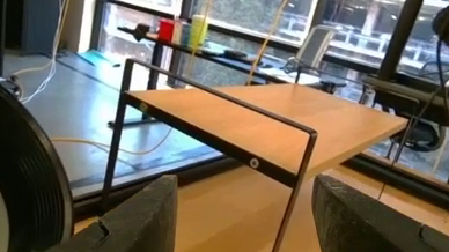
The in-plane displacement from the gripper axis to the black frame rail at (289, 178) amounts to 5 centimeters to the right and 7 centimeters down.
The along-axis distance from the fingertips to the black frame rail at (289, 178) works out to 14 centimeters.
